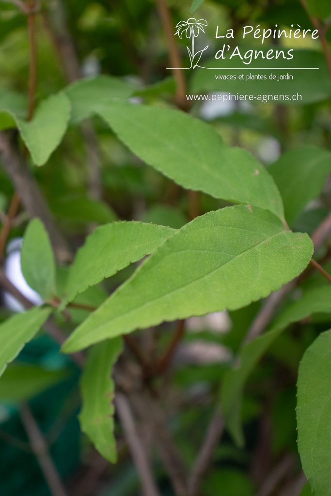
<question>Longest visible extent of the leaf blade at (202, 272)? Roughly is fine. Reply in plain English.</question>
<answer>Lengthwise, the leaf blade at (202, 272) comes in at around 7 centimeters.</answer>
